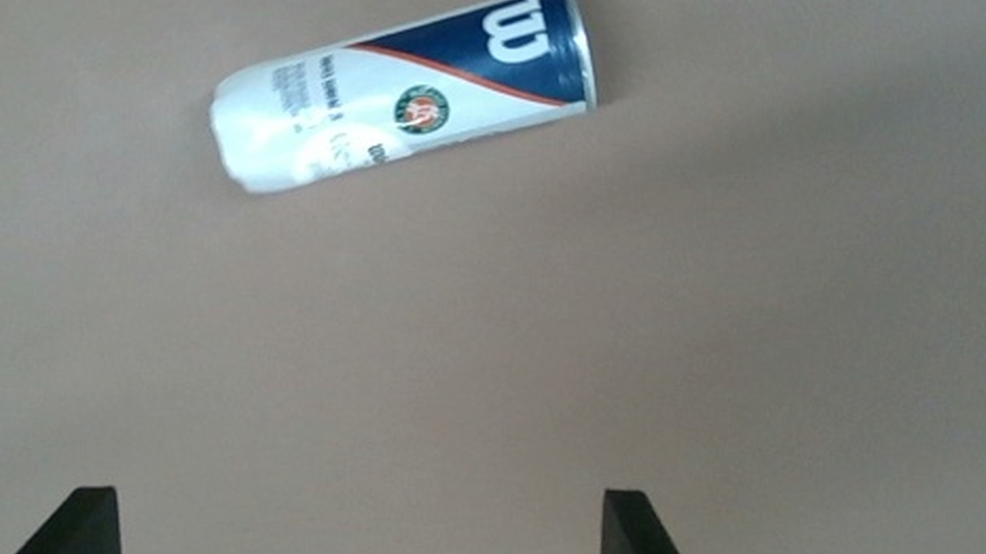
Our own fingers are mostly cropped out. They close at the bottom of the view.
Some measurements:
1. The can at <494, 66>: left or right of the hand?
right
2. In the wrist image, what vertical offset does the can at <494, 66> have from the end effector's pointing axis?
up 124 millimetres
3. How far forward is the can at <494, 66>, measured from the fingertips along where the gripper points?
about 280 millimetres
